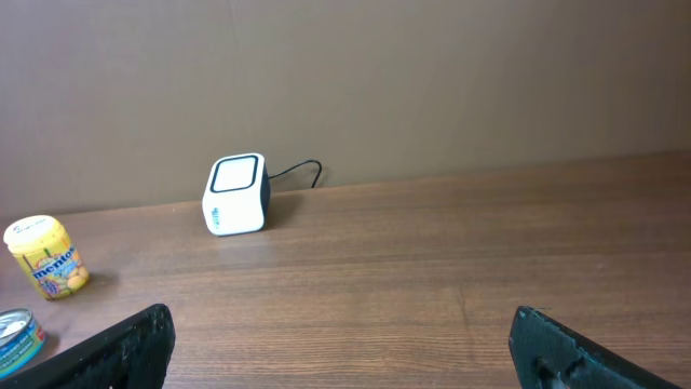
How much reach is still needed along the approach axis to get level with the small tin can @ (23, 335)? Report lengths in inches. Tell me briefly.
Around 7.3 inches to go.
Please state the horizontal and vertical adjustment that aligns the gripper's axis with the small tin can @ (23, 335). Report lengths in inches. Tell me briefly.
Go 12.7 inches left and 8.1 inches down.
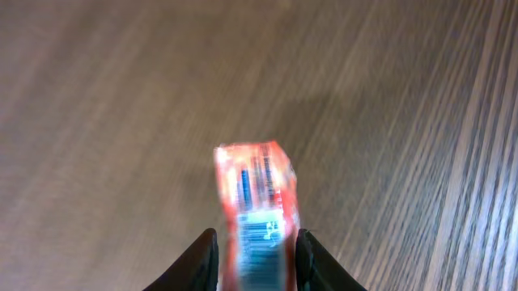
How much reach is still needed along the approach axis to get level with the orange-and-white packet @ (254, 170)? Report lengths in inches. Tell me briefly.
Around 0.2 inches to go.
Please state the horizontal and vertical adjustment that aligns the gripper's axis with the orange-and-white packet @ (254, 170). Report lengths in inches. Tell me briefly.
Go 0.0 inches left and 1.0 inches up.
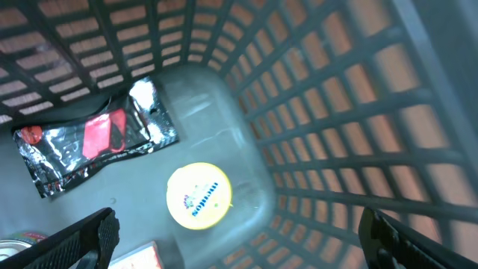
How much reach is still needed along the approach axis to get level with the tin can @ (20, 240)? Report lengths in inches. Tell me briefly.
Around 3.7 inches to go.
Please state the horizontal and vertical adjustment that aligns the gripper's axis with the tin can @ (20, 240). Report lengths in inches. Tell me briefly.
Go 8.4 inches left and 4.8 inches down.
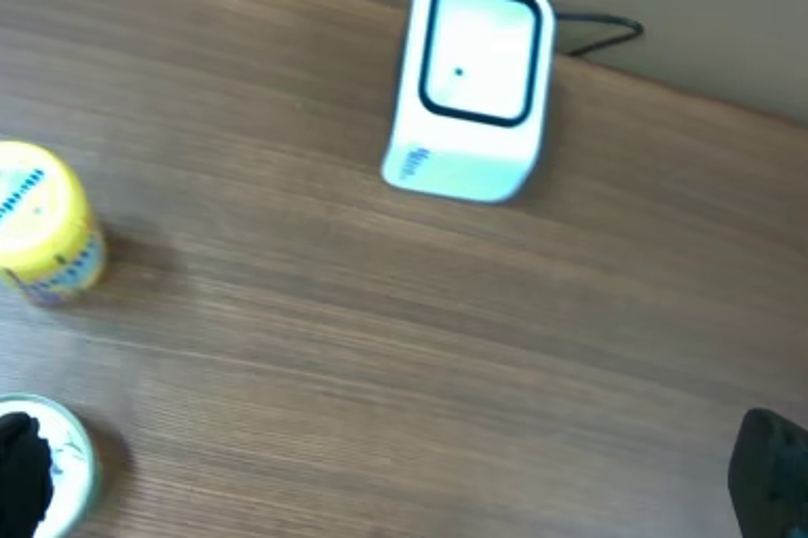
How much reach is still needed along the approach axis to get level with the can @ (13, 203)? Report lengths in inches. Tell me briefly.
Around 7.8 inches to go.
